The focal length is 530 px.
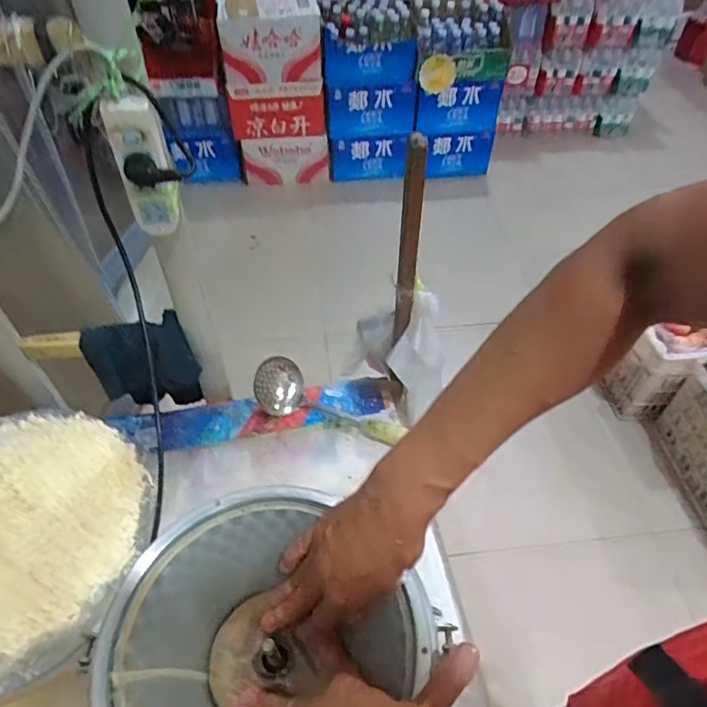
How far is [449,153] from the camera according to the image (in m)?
2.510

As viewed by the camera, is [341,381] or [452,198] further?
[452,198]

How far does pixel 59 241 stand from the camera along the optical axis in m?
1.165

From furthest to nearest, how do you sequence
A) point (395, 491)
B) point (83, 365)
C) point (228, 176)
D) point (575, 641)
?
1. point (228, 176)
2. point (575, 641)
3. point (83, 365)
4. point (395, 491)

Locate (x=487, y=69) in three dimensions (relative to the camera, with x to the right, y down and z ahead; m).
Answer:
(0.615, -1.305, 2.429)

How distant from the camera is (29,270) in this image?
3.757 feet

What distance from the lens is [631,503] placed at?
1445mm

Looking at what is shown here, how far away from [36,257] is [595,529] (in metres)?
1.514

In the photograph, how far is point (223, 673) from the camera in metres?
0.420

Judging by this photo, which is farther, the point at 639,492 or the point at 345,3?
the point at 345,3

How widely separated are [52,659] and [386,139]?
7.187ft

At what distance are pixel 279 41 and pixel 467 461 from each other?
2092 mm

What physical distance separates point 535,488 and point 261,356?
89.3 cm

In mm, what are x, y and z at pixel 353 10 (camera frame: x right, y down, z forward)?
(-1, -1345, 2070)

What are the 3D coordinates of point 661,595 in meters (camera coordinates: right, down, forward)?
(0.779, 0.614, 1.337)

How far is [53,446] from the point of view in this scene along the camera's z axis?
0.778 metres

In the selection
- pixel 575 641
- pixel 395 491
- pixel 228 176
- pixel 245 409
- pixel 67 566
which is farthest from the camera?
pixel 228 176

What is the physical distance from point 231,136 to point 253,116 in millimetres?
157

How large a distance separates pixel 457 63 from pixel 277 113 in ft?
2.558

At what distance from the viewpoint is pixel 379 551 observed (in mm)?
364

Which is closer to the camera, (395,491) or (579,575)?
(395,491)

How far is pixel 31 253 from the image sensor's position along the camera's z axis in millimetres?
1138

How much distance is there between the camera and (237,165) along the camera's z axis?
91.69 inches
